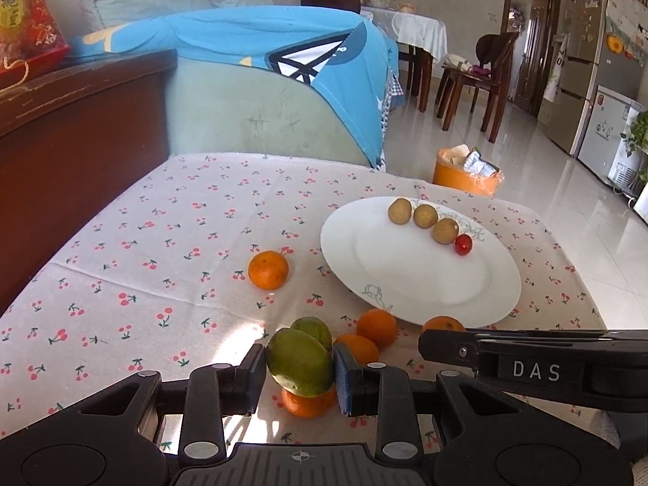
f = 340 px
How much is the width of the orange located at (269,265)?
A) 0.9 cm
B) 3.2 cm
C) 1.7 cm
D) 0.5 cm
B
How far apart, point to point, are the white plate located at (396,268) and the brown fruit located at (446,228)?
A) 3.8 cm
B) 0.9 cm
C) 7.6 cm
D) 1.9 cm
C
